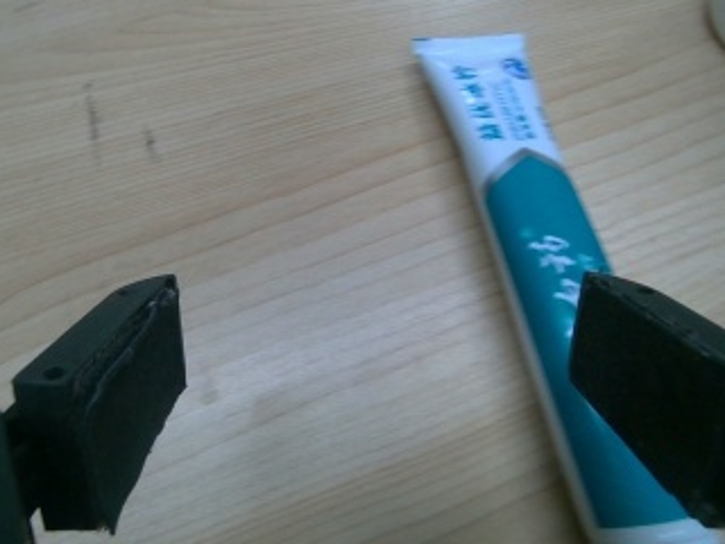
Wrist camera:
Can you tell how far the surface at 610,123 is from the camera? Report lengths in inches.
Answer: 7.8 inches
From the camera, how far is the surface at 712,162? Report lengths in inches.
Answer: 7.6 inches
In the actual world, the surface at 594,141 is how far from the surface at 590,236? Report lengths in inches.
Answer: 2.2 inches
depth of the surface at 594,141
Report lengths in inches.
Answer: 7.7 inches
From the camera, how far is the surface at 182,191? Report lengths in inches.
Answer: 7.1 inches
